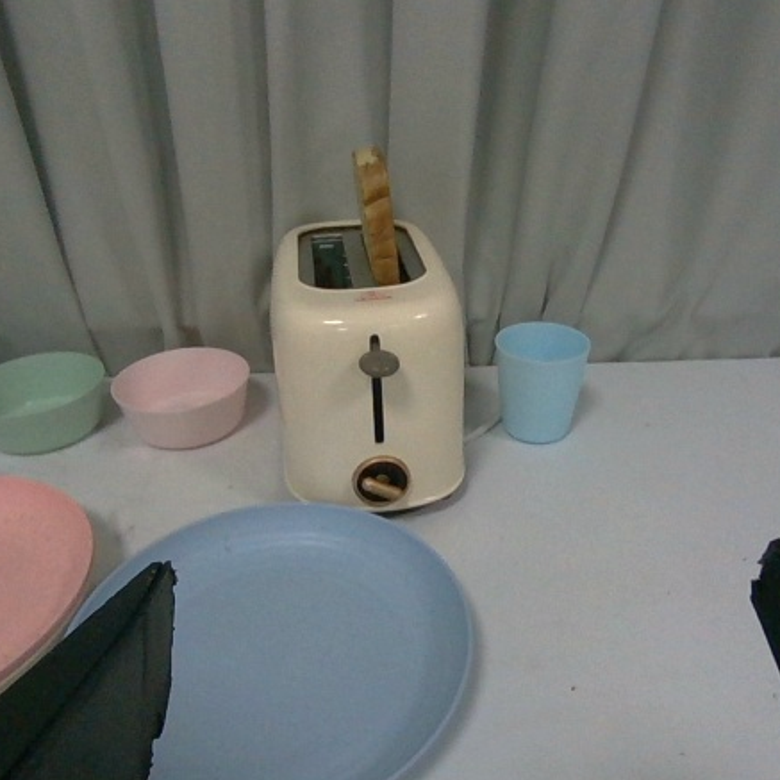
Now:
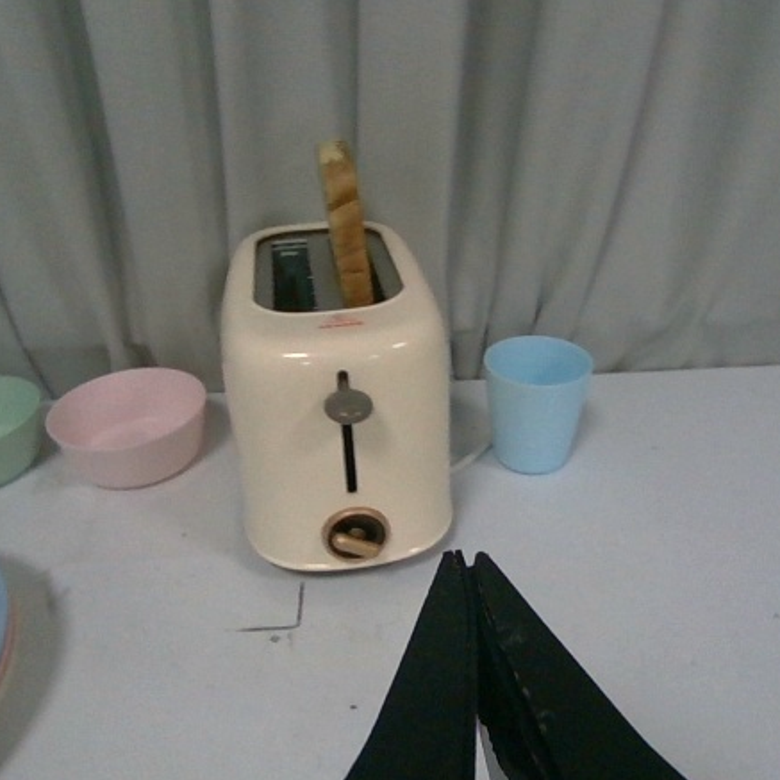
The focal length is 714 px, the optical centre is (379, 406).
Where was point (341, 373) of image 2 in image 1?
[373, 337]
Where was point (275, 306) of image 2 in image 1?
[317, 284]
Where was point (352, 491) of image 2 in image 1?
[379, 441]
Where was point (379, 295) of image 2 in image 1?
[405, 278]
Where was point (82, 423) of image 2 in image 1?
[142, 392]
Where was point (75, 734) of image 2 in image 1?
hidden
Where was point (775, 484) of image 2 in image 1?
[753, 456]
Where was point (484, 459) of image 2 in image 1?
[494, 431]
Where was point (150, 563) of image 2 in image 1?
[202, 507]
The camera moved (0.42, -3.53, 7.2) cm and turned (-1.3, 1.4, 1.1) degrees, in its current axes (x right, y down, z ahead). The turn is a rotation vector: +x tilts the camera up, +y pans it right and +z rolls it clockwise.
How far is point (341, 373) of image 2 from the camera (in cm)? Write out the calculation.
In image 1: (373, 337)
Lens distortion: small
With the camera's turn undone = (373, 337) rotated by (1.3, -1.4, -1.1) degrees = (354, 321)
Disparity in y = 321 − 373 = -52 px
Pixels from centre = 321 − 406 = -85 px
Depth = (focal length × move down − pixels from centre × move ahead) / disparity = (714 × (-3.53) − (-85) × 7.2) / (-52) = (-2520.42 − (-612)) / (-52) = -1908.42 / (-52) = 36.7 cm
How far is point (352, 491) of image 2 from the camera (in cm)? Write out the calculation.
In image 1: (379, 441)
Lens distortion: small
With the camera's turn undone = (379, 441) rotated by (1.3, -1.4, -1.1) degrees = (362, 425)
Disparity in y = 425 − 491 = -66 px
Pixels from centre = 425 − 406 = 19 px
Depth = (focal length × move down − pixels from centre × move ahead) / disparity = (714 × (-3.53) − 19 × 7.2) / (-66) = (-2520.42 − 136.8) / (-66) = -2657.22 / (-66) = 40.3 cm
